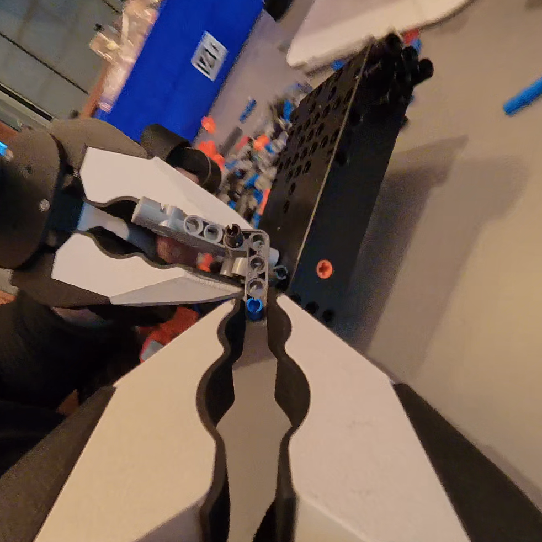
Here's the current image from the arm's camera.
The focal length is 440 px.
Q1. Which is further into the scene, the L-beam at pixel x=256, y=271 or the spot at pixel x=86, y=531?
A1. The L-beam at pixel x=256, y=271.

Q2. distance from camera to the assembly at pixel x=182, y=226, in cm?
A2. 16.8 centimetres.

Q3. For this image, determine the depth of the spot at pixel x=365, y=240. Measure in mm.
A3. 227 millimetres.

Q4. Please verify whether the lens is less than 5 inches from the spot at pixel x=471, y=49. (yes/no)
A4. No.

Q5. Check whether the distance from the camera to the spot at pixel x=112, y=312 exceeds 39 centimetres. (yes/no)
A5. No.

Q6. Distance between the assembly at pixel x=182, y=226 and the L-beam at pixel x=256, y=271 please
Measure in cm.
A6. 3.7 centimetres.

